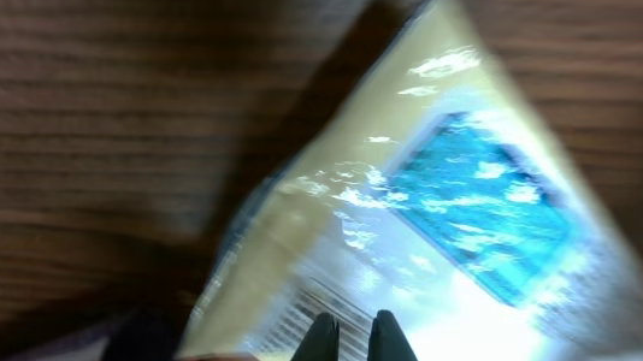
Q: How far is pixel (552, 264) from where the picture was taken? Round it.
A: 15 centimetres.
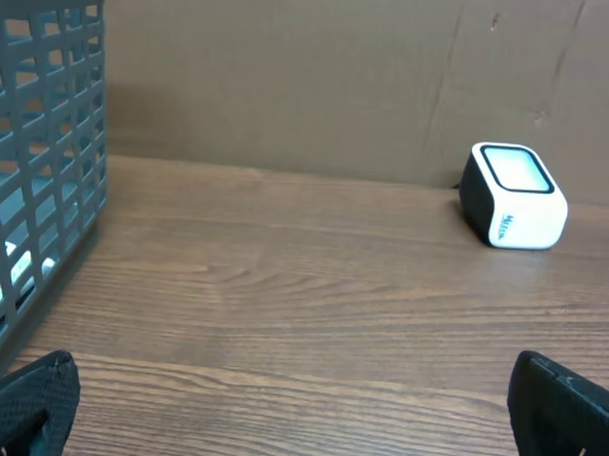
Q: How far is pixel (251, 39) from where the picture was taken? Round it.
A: 54 centimetres.
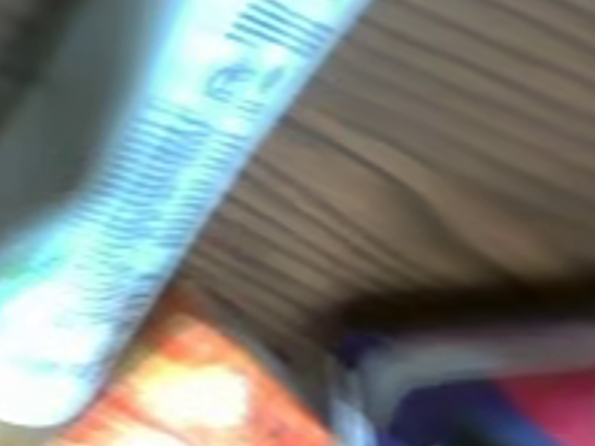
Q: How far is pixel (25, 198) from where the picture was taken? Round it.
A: 18 centimetres.
